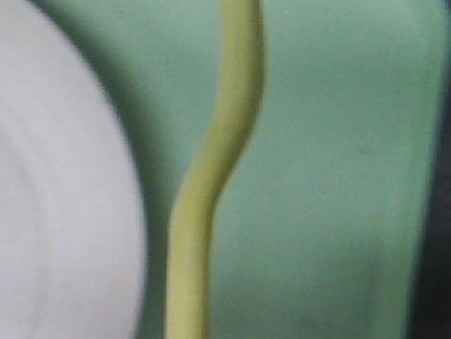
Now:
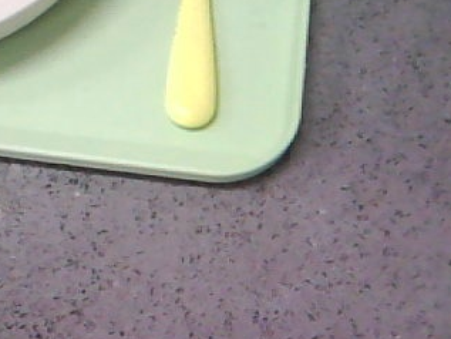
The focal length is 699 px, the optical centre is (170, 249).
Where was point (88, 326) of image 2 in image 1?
out of view
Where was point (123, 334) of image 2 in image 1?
out of view
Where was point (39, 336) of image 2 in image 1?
out of view
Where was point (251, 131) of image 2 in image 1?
out of view
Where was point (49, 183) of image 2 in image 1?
out of view
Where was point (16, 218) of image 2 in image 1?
out of view
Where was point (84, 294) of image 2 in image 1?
out of view
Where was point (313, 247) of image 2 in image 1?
out of view
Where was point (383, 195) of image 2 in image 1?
out of view
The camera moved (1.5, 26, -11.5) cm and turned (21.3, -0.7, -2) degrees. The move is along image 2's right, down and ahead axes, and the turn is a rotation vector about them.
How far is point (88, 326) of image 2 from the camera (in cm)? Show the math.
In image 1: out of view, so can't triangulate
Estimated depth ≈ 26.6 cm
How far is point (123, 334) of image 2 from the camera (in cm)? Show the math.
In image 1: out of view, so can't triangulate
Estimated depth ≈ 26.5 cm
